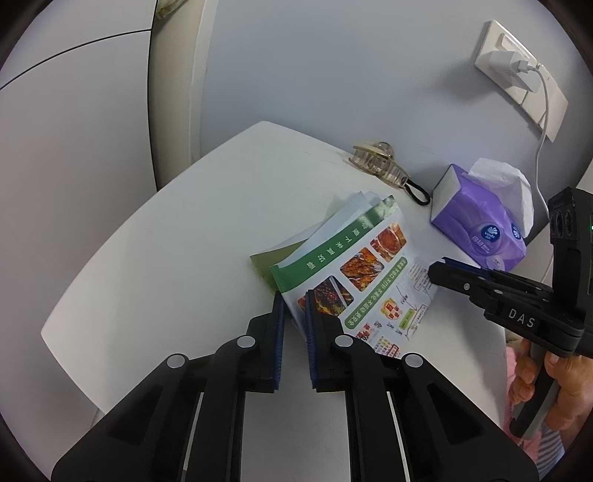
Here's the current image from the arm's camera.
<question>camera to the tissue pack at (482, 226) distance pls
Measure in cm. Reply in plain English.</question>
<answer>The depth of the tissue pack at (482, 226) is 19.0 cm.</answer>
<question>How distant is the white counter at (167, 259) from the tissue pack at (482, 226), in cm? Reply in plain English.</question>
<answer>The distance separating the tissue pack at (482, 226) and the white counter at (167, 259) is roughly 29.6 cm.</answer>
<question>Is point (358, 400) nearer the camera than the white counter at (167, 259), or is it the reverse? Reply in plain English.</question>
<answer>In this photo, of point (358, 400) and the white counter at (167, 259), the one closer to the camera is point (358, 400).</answer>
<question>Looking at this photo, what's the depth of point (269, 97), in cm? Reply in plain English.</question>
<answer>By my estimate, point (269, 97) is 27.2 cm from the camera.</answer>
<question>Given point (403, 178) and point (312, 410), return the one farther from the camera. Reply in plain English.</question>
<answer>In terms of distance to the camera, between point (403, 178) and point (312, 410) the larger belongs to point (403, 178).</answer>
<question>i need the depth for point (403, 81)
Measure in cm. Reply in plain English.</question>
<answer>The photo places point (403, 81) at a depth of 20.4 cm.</answer>
